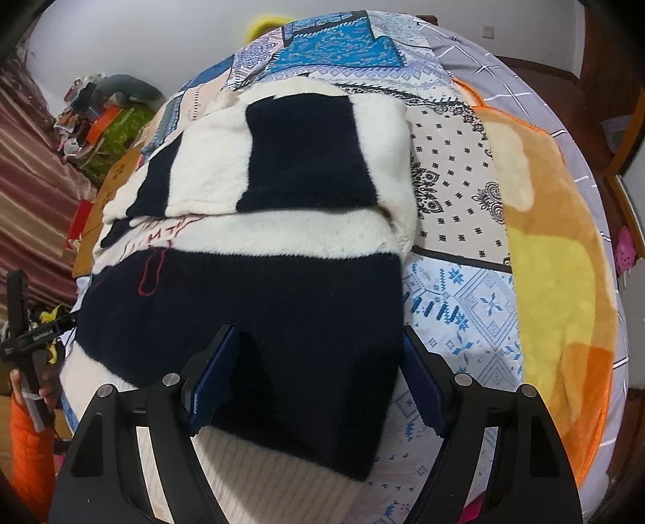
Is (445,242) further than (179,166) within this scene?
No

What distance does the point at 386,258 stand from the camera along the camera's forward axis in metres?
0.127

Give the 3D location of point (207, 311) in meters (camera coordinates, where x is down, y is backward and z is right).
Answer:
(0.024, -0.127, -0.060)

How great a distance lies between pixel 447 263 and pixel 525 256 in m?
0.091

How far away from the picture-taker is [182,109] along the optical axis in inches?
20.77

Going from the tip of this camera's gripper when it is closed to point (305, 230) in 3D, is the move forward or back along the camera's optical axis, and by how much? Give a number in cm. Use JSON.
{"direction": "forward", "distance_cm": 2.2}

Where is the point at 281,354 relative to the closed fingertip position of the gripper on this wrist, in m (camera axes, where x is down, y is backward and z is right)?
(0.004, 0.020, -0.017)

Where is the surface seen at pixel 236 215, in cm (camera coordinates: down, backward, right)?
(-4.1, -18.6, -6.2)

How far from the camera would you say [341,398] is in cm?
9.4

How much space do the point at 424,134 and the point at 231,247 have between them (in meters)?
0.222

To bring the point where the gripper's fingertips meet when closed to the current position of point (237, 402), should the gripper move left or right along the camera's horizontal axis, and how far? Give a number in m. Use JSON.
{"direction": "left", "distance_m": 0.038}

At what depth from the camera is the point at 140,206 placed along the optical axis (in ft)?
0.804

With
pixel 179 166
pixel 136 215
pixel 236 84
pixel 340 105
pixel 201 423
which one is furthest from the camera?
pixel 236 84

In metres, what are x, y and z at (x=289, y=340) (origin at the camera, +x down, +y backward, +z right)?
(0.034, -0.112, -0.012)

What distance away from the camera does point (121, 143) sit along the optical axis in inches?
41.32

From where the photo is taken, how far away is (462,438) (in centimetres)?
4.6

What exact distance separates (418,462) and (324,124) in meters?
0.243

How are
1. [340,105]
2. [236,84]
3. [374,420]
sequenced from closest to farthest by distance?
[374,420] < [340,105] < [236,84]

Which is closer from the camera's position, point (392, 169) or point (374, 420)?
point (374, 420)

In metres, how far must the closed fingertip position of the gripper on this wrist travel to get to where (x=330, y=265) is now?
0.039

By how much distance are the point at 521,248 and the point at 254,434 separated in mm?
250

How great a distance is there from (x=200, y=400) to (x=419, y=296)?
0.136 m

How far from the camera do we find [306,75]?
0.282m

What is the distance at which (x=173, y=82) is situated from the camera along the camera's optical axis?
1098 mm

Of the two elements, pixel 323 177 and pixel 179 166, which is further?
pixel 179 166

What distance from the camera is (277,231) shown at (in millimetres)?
156

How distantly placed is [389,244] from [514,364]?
0.416 feet
